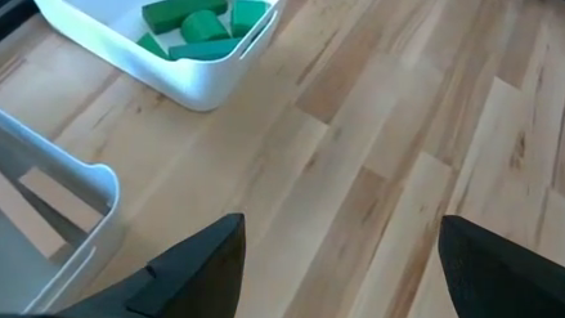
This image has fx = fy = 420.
Point (363, 155) lies at roughly 380 millimetres from the camera.
Checking point (227, 303) against point (339, 41), the farther from the camera turns out to be point (339, 41).
Taking depth into account, point (210, 281) and point (461, 309) are 58 millimetres apart.
